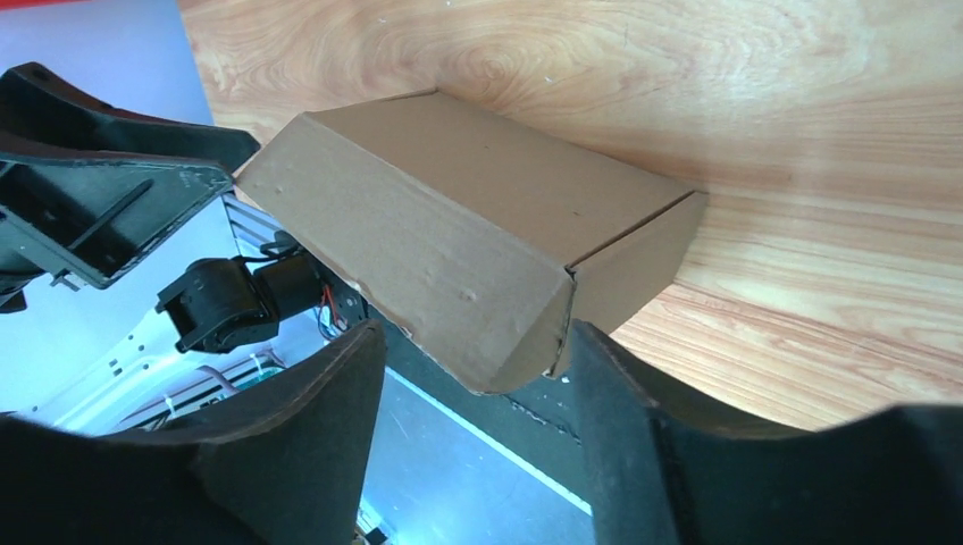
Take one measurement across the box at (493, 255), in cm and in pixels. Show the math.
Physical span ≈ 19.8 cm
Edge pixels: (249, 163), (637, 310)
Apparent span = √((637 − 249)² + (310 − 163)²) = 415 px
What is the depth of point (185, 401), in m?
0.68
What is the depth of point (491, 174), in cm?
21.0
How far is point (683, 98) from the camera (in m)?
0.20
